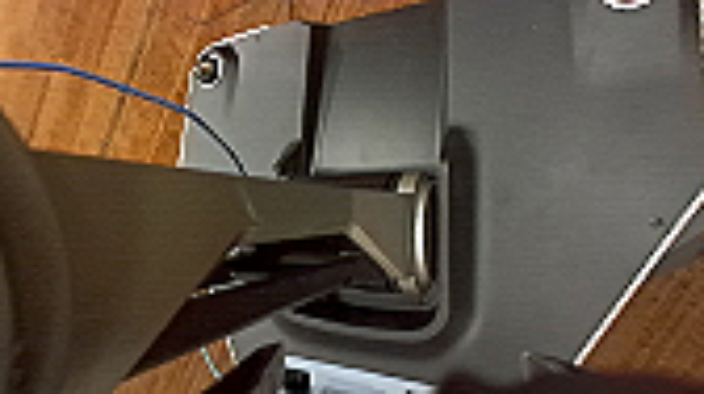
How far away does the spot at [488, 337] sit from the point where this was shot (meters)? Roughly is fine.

0.37 m.

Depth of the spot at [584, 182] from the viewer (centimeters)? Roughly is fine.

36 cm.

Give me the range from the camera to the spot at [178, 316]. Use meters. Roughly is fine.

0.16 m.

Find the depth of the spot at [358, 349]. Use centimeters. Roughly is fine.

41 cm.

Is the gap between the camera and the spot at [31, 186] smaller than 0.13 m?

Yep.

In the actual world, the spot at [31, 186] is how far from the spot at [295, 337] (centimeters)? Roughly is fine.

40 cm.

